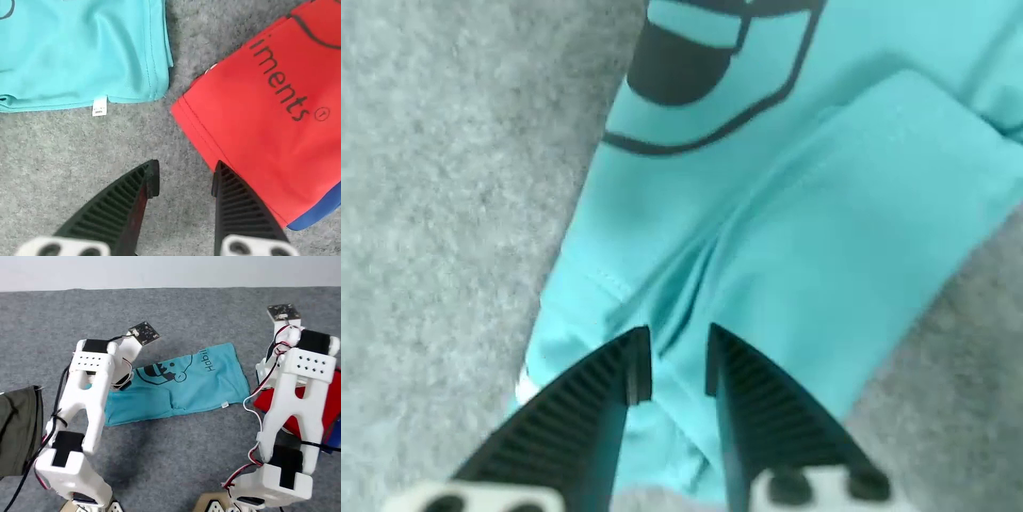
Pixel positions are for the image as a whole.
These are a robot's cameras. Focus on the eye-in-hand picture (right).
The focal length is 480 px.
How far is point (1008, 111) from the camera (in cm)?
14.9
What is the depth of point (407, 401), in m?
0.203
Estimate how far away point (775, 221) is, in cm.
15.5
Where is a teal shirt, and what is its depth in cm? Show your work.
Position in the image: (821, 213)
Opposite edges: (592, 161), (940, 288)
Apparent size = √((940 - 592)² + (288 - 161)²) = 370 px
True size ≈ 11.9 cm
Distance from the camera = focal length · true size / apparent size = 480 · 11.9 / 370 = 15.4 cm
